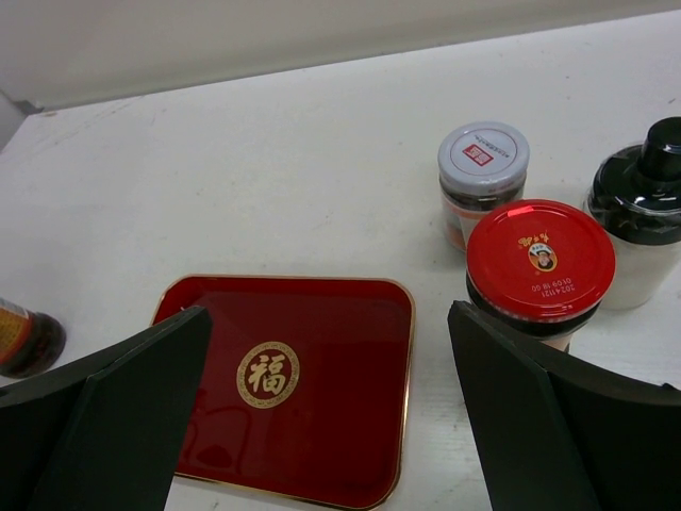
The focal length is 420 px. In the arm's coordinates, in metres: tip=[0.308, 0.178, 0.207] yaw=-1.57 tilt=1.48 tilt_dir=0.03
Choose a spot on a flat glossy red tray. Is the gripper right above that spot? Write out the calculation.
Flat glossy red tray: at (341, 426)
Spot straight below the gripper: (406, 427)
Gap right in the image ~ -0.049 m
Gap up in the image ~ 0.005 m
Image right, in the arm's axes = (cos(yaw), sin(yaw)) = (cos(-1.57), sin(-1.57)) = (0.001, -1.000)
Image up, in the arm's axes = (-sin(yaw), cos(yaw)) = (1.000, 0.001)
Move = gap right * image right + gap up * image up = -0.049 * (0.001, -1.000) + 0.005 * (1.000, 0.001) = (0.005, 0.049) m
New position = tip + move = (0.308, 0.178) + (0.005, 0.049) = (0.313, 0.227) m
Length of the move = sqrt(0.005**2 + 0.049**2) = 0.049 m
Lined up (within 0.02 m)? 0.049 >= 0.02, so no
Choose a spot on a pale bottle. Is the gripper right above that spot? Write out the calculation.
Pale bottle: at (649, 212)
Spot straight below the gripper: (406, 427)
Gap right in the image ~ 0.152 m
Gap up in the image ~ 0.074 m
Image right, in the arm's axes = (cos(yaw), sin(yaw)) = (cos(-1.57), sin(-1.57)) = (0.001, -1.000)
Image up, in the arm's axes = (-sin(yaw), cos(yaw)) = (1.000, 0.001)
Move = gap right * image right + gap up * image up = 0.152 * (0.001, -1.000) + 0.074 * (1.000, 0.001) = (0.074, -0.152) m
New position = tip + move = (0.308, 0.178) + (0.074, -0.152) = (0.382, 0.026) m
Length of the move = sqrt(0.074**2 + (-0.152)**2) = 0.169 m
Lined up (within 0.02 m)? 0.169 >= 0.02, so no
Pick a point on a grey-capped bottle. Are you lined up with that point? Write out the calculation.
Grey-capped bottle: at (484, 160)
Spot straight below the gripper: (406, 427)
Gap right in the image ~ 0.081 m
Gap up in the image ~ 0.147 m
Image right, in the arm's axes = (cos(yaw), sin(yaw)) = (cos(-1.57), sin(-1.57)) = (0.001, -1.000)
Image up, in the arm's axes = (-sin(yaw), cos(yaw)) = (1.000, 0.001)
Move = gap right * image right + gap up * image up = 0.081 * (0.001, -1.000) + 0.147 * (1.000, 0.001) = (0.147, -0.081) m
New position = tip + move = (0.308, 0.178) + (0.147, -0.081) = (0.455, 0.097) m
Length of the move = sqrt(0.147**2 + (-0.081)**2) = 0.168 m
Lined up (within 0.02 m)? 0.168 >= 0.02, so no
